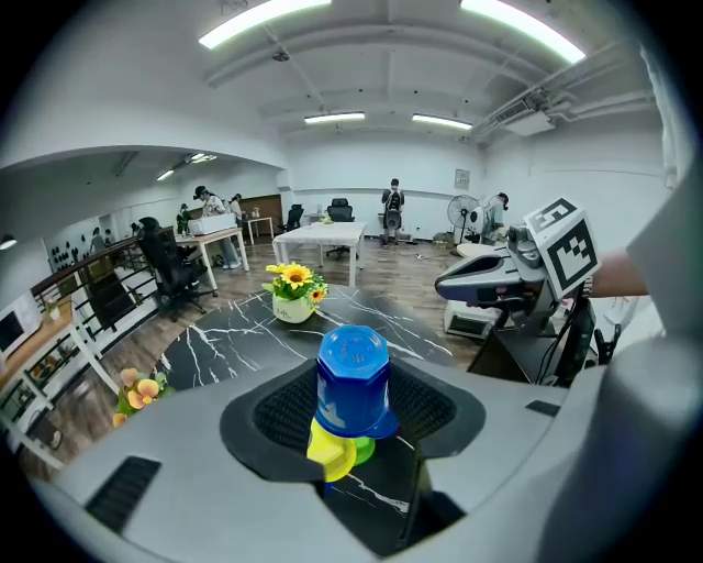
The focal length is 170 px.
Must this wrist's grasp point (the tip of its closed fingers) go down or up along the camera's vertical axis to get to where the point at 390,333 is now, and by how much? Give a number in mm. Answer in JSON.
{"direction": "down", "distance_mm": 103}

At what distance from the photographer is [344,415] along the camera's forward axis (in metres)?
0.096

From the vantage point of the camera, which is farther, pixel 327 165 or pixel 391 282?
pixel 327 165

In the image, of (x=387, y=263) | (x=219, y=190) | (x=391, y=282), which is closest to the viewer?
(x=391, y=282)

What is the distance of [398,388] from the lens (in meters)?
0.082

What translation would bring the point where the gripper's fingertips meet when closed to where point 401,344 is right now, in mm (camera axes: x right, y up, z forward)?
(129, -123, 308)

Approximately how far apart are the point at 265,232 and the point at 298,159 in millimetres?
2487

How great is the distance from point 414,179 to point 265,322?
4.966 m

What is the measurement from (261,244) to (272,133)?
3.036 metres

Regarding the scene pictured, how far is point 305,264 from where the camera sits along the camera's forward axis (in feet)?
9.977

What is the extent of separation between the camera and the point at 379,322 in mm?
499

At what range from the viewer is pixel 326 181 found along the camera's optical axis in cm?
427.6

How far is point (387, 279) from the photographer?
253.1 centimetres

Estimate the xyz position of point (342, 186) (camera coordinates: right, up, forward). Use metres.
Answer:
(-0.229, 2.607, 4.292)

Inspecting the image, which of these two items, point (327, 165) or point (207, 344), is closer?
point (207, 344)

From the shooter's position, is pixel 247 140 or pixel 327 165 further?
pixel 327 165

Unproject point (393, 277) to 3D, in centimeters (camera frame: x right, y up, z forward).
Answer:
(69.4, 2.6, 259.8)

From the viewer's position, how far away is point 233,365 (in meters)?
0.329

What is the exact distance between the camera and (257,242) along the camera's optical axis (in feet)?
15.132

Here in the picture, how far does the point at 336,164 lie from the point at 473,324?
4.779 metres

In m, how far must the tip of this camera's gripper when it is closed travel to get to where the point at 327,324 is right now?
0.394

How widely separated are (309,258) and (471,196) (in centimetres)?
485.0

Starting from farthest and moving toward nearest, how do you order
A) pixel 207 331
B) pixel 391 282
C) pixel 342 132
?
pixel 342 132, pixel 391 282, pixel 207 331

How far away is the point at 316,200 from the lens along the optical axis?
4.555 metres

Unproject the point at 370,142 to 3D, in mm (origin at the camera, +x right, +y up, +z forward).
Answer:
(548, 3681, 3697)

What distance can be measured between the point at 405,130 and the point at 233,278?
5352mm

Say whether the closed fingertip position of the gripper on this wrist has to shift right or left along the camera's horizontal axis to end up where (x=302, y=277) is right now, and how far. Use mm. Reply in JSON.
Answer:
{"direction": "left", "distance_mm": 143}
